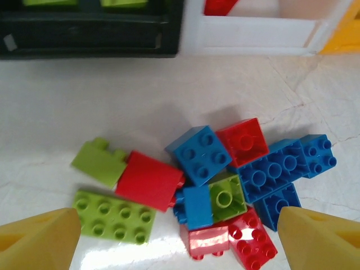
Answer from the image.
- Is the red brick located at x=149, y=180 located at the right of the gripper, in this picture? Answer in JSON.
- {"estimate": false}
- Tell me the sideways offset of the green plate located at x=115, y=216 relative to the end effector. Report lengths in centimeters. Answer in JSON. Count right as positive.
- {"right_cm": -4.7}
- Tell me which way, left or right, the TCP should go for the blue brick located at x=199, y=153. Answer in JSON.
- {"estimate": "right"}
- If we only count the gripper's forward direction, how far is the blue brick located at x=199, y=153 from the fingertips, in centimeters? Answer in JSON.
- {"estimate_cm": 6.4}
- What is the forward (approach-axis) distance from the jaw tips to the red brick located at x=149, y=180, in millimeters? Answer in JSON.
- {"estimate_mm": 56}
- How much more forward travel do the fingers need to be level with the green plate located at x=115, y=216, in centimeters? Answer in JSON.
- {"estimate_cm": 5.6}
